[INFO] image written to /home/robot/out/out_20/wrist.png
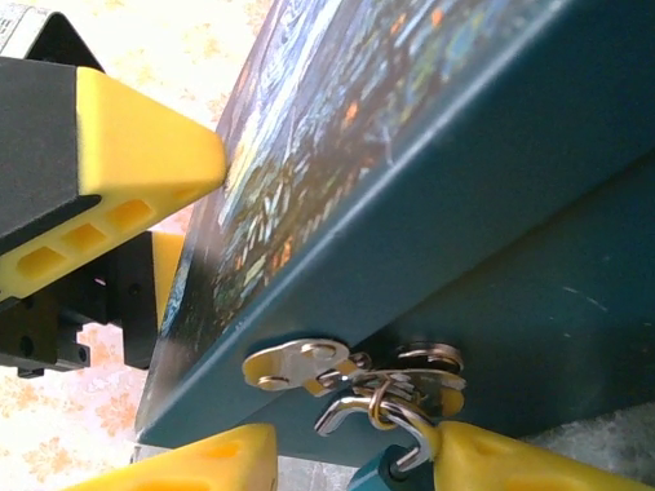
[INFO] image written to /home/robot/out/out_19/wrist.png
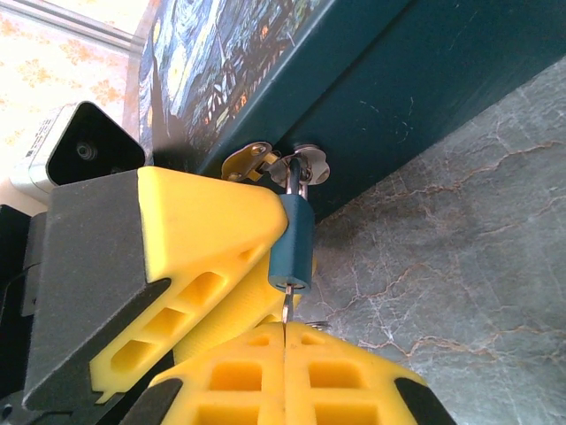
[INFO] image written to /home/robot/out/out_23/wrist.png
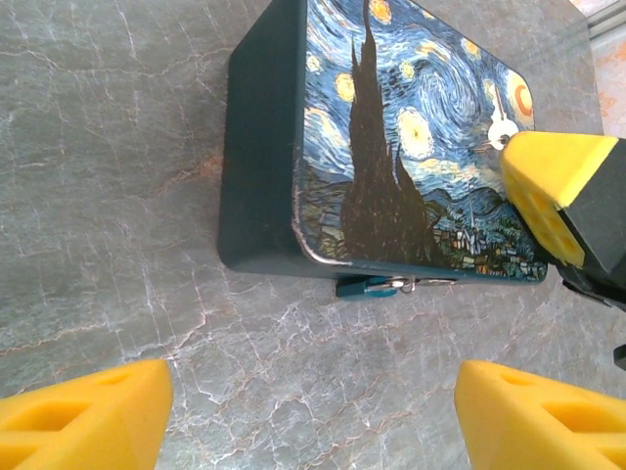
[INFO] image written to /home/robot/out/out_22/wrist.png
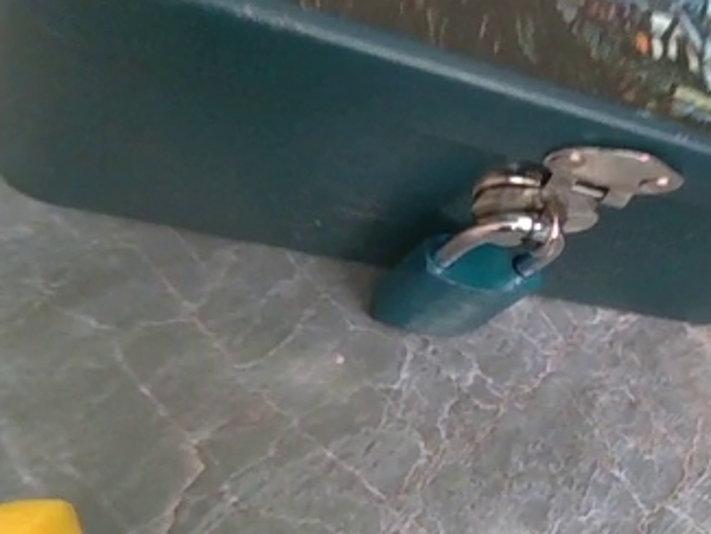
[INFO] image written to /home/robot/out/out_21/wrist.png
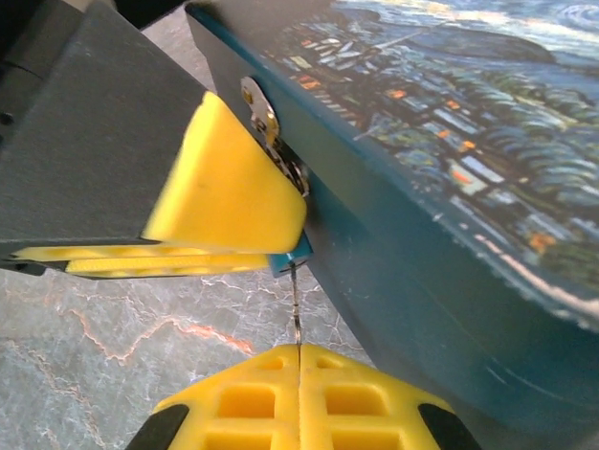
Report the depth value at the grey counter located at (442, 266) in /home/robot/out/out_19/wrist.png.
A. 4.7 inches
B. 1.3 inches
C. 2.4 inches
A.
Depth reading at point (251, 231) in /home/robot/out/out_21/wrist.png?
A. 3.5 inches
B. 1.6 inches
A.
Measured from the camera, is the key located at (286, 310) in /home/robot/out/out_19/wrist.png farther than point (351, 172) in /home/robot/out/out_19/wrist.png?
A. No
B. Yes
A.
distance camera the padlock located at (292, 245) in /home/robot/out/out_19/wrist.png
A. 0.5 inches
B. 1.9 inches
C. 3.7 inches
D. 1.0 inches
C.
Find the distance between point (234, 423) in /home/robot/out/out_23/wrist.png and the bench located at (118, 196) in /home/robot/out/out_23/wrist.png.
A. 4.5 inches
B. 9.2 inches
A.
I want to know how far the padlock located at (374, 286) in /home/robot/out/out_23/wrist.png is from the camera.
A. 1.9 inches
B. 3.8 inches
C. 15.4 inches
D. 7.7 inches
D.
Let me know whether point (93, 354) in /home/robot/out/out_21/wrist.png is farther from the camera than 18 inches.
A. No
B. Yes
A.
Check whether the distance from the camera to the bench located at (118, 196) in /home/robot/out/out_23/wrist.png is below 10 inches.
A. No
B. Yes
B.
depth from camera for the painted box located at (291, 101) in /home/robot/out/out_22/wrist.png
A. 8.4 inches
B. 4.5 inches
B.
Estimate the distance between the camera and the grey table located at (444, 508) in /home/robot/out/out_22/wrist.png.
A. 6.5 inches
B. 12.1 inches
A.
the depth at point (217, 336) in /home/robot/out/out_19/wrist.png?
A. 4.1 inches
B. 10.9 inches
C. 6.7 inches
A.
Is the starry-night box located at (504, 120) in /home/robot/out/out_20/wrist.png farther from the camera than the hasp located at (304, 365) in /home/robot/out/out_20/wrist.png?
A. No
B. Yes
A.
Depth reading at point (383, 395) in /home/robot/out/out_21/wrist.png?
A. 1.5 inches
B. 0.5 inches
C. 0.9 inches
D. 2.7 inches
D.
